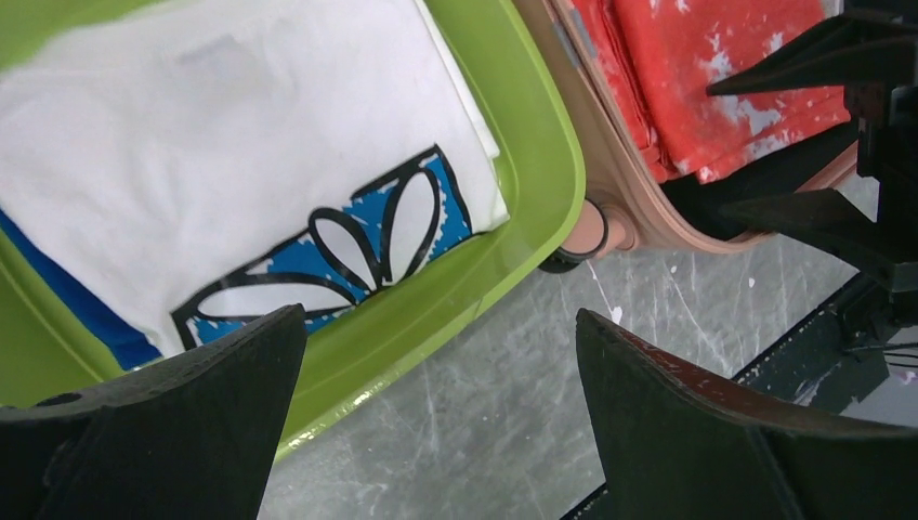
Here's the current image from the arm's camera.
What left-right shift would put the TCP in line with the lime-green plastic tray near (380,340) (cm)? The side-to-side move that centers the gripper on the lime-green plastic tray near (380,340) is 4.7 cm left.
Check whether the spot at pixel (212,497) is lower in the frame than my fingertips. Yes.
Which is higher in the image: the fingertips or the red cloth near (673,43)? The red cloth near (673,43) is higher in the image.
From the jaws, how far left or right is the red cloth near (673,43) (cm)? The lateral offset of the red cloth near (673,43) from the gripper fingertips is 16.6 cm right.
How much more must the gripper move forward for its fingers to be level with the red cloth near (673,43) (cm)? The approach-axis offset between the TCP and the red cloth near (673,43) is 26.9 cm.
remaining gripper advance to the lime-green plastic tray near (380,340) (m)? For the fingertips to be even with the lime-green plastic tray near (380,340), the arm must advance 0.080 m.
